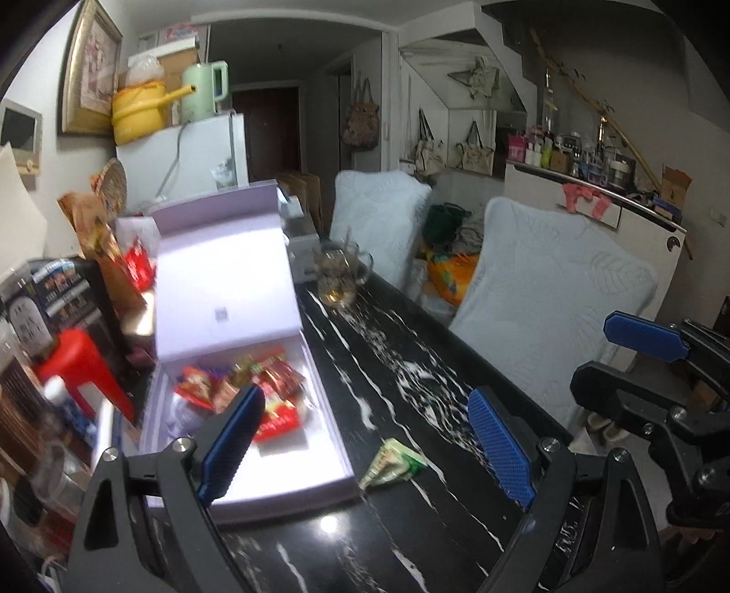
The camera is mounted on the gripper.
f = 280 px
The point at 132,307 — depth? around 36.2 centimeters
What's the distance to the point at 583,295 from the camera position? around 44.3 centimeters
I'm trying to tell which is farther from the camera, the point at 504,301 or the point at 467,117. the point at 467,117
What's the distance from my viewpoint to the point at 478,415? around 9.5 centimeters
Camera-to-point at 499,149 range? around 211.2 centimeters
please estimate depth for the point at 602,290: around 40.8 centimeters
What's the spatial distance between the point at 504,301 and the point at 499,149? around 233.6 centimeters
